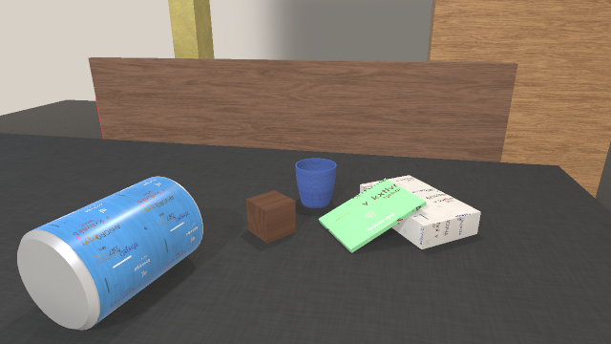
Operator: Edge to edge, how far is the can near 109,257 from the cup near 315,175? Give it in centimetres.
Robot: 13cm
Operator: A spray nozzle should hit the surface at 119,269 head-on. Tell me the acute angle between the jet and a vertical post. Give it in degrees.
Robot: 79°
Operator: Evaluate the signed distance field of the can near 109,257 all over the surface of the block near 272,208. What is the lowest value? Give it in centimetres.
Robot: 6cm
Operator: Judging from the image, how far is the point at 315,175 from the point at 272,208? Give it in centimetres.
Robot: 8cm
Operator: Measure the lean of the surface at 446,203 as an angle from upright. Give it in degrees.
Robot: 90°
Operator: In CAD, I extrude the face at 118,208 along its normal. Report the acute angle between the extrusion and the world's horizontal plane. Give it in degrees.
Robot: 71°
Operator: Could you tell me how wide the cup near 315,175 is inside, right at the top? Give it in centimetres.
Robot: 4cm
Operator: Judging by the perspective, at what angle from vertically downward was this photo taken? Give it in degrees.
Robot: 69°
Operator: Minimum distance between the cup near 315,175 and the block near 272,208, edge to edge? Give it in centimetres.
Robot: 4cm
